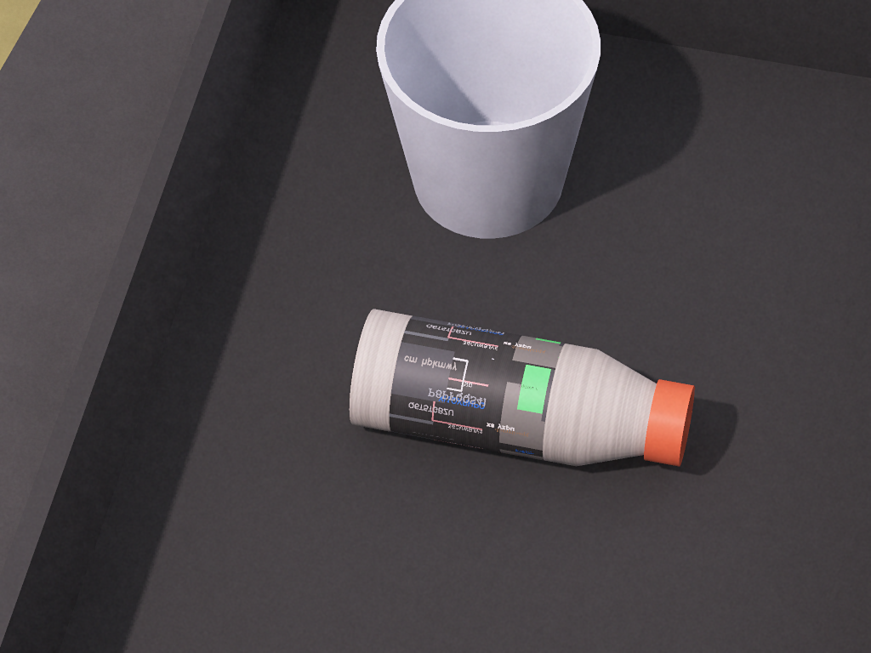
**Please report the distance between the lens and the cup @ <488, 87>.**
About 1.35 m.

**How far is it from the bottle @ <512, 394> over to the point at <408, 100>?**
About 0.12 m apart.

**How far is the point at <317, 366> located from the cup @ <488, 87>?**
Somewhere around 0.14 m.

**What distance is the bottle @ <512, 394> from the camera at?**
Around 1.24 m.

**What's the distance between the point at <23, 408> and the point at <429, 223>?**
The distance is about 0.17 m.

